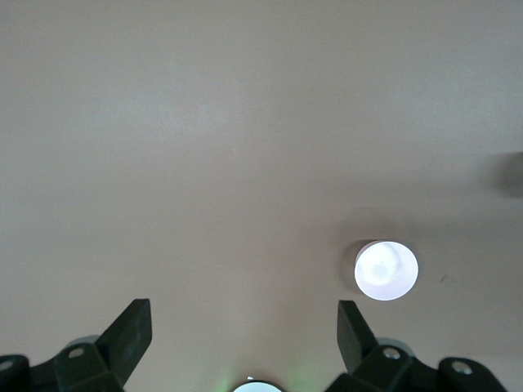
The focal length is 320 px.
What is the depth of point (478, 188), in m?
0.603
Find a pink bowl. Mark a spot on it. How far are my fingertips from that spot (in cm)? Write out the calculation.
Where the fingertips would meet: pixel (244, 319), depth ≈ 16.4 cm
Pink bowl: pixel (386, 269), depth ≈ 63.3 cm
Ahead = object depth − fingertip depth = 63.3 − 16.4 = 46.9 cm
Right of the fingertips ≈ 25.5 cm
Down from the fingertips ≈ 7.9 cm
Straight-line distance = √(ahead² + right² + down²) = √(46.9² + 25.5² + 7.9²) = 54.0 cm
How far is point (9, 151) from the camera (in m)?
0.635
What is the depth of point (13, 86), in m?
0.611
